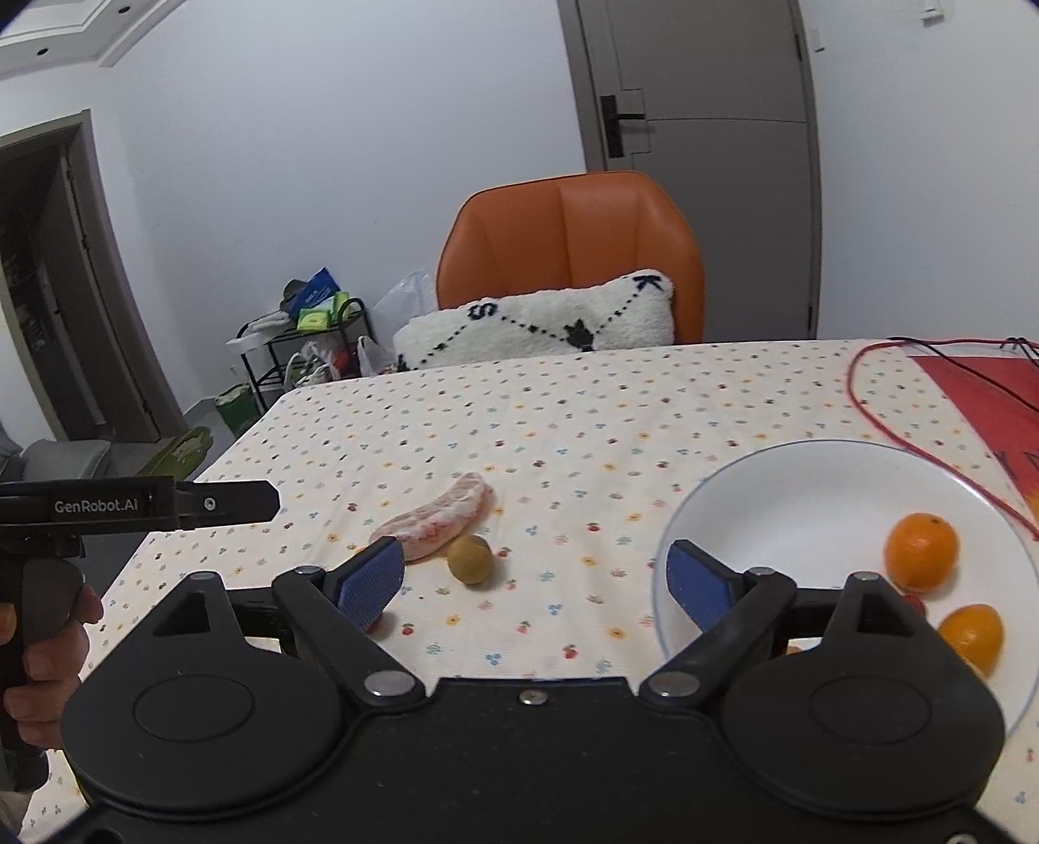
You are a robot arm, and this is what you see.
* **depth to the yellow-green round fruit seen at (469, 558):** 25.1 cm
* **the yellow-green round fruit seen at (469, 558) width:** 2.6 cm
* **real distance the yellow-green round fruit seen at (469, 558) to the white bowl seen at (779, 506):** 17.3 cm
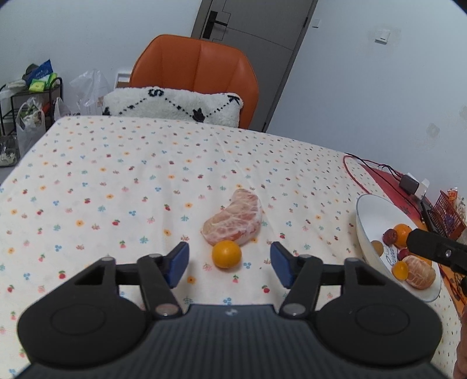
* **depth to the white cushion seen at (172, 106):** 61.6 cm
* **the small orange fruit seen at (227, 254) width:** 2.5 cm
* **real distance the peeled pomelo segment seen at (234, 222) to the orange chair seen at (195, 73):** 72.2 cm
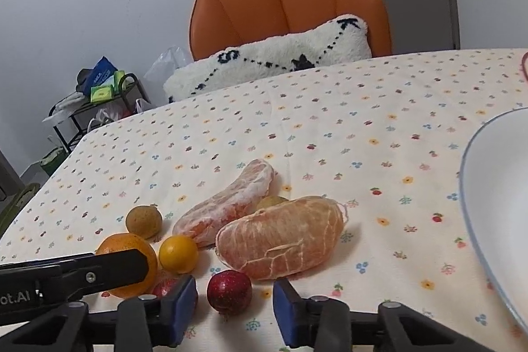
* **depth to the white plate seen at (468, 176):** 14.1 cm
* **the small dark red fruit seen at (229, 292) width:** 2.4 cm
* **real distance the small yellow fruit seen at (178, 252) to the small dark red fruit seen at (229, 292):** 4.9 cm
